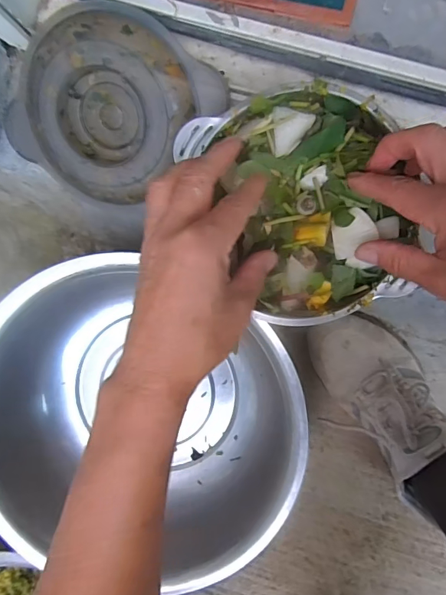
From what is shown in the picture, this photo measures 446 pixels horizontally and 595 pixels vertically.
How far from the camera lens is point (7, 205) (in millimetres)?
527

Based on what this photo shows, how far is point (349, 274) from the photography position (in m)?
0.32

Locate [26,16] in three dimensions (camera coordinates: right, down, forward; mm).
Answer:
(-170, -243, 374)

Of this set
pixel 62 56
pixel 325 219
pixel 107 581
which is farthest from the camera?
pixel 62 56

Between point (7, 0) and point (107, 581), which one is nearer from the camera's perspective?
point (107, 581)

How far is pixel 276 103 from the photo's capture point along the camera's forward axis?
31.1 centimetres

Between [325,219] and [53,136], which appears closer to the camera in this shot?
[325,219]

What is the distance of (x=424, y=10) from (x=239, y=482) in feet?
1.72

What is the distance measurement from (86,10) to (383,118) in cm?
25.9

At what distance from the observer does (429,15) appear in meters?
0.36

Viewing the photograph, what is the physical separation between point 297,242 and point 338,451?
0.34m

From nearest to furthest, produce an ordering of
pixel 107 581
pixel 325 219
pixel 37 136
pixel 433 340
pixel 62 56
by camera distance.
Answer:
1. pixel 107 581
2. pixel 325 219
3. pixel 62 56
4. pixel 37 136
5. pixel 433 340

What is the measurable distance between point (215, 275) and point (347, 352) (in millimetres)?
287

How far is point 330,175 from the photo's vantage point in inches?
12.36

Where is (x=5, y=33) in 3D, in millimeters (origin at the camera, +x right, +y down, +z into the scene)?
(-198, -241, 396)

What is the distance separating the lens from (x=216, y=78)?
360 mm

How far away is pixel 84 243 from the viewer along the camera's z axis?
534 mm

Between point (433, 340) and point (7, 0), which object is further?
point (433, 340)

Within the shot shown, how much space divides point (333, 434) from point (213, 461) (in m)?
0.15

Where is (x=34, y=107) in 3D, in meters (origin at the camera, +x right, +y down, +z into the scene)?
(-0.171, -0.172, 0.394)

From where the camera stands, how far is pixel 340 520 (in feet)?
1.83

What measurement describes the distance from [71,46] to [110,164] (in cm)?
9.7

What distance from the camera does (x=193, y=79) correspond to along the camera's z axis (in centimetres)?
36.0
